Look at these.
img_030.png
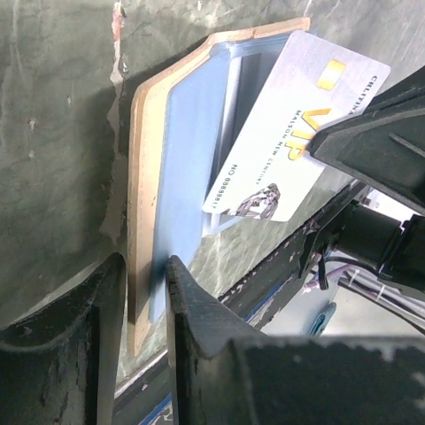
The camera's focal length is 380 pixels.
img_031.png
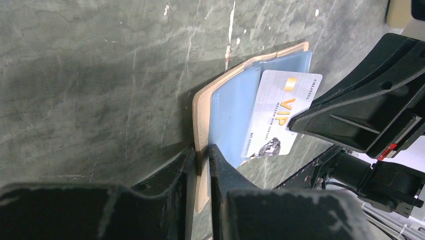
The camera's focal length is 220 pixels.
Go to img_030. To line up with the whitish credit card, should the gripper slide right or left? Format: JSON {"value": "right"}
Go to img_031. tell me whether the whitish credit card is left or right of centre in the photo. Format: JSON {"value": "right"}
